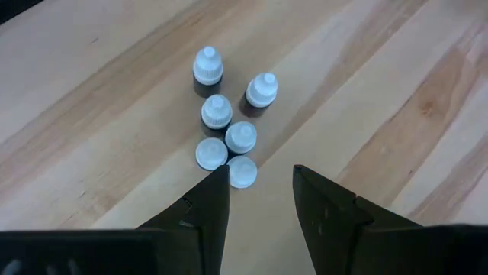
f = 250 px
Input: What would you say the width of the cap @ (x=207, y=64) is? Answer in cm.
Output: About 1.7 cm across.
